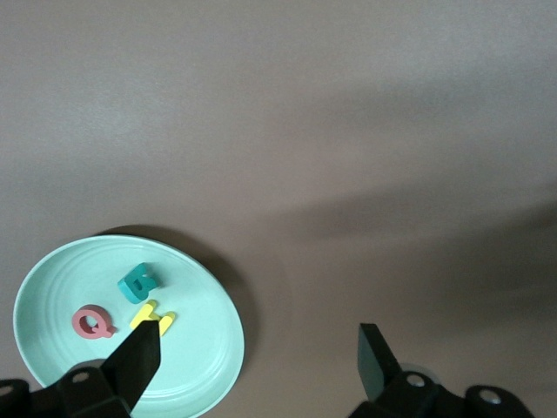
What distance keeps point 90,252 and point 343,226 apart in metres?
0.219

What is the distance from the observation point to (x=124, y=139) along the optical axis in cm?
26.9

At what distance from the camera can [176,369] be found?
0.328 m

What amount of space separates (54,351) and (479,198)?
40.9 centimetres

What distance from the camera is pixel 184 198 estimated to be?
0.927ft

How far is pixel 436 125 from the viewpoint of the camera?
266 millimetres

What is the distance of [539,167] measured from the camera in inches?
10.85

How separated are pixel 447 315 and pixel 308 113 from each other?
227 mm

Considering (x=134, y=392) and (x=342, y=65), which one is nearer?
(x=134, y=392)

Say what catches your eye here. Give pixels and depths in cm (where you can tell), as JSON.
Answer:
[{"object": "teal letter", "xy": [137, 280], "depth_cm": 28.0}, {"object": "yellow letter", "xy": [156, 316]}]

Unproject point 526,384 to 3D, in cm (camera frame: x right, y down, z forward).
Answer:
(24.8, 17.4, 33.9)

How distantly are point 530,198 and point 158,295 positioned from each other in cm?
33.4

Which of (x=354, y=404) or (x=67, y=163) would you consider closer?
(x=67, y=163)

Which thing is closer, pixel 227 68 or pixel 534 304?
pixel 227 68

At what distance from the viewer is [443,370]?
334 millimetres

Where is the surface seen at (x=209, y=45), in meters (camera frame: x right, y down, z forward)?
(-0.053, -0.124, 0.249)

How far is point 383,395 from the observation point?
9.7cm

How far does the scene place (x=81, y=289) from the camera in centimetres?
30.4
